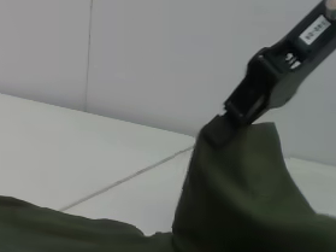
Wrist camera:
Query: Tell me the distance from the viewpoint to the spot at pixel 229,158. Use m. Number only.
Result: 0.541
Query: Tell me the distance from the viewpoint to the spot at pixel 75,16. Use m. Number only.
Result: 0.973
Query: Tell me the distance from the viewpoint to the spot at pixel 133,29. Use m. Number only.
Result: 0.942
Query: Tell me the distance from the viewpoint to the spot at pixel 17,93. Use m. Number only.
Result: 1.036
Query: Tell me the distance from the viewpoint to the spot at pixel 257,205. Use m. Number only.
Result: 0.527
